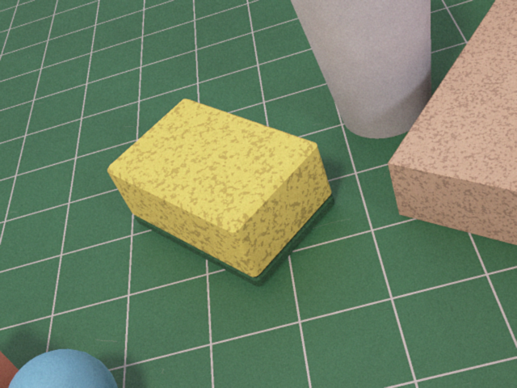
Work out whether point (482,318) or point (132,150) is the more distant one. point (132,150)
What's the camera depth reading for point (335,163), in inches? about 14.0 inches
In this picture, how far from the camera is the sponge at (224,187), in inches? about 12.1 inches
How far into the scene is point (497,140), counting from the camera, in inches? about 11.4 inches
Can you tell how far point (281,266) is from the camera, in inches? about 12.6 inches
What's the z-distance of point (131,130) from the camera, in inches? about 16.8 inches
